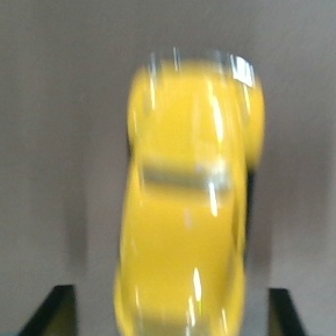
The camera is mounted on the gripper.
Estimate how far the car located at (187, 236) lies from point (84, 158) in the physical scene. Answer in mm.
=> About 63 mm.
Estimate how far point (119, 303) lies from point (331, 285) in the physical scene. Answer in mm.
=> About 80 mm.
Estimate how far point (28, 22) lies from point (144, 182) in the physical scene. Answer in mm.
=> About 83 mm.
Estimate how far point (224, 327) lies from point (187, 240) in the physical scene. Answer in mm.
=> About 28 mm.
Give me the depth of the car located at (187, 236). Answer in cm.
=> About 12.6 cm.
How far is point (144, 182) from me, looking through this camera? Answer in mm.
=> About 129 mm.
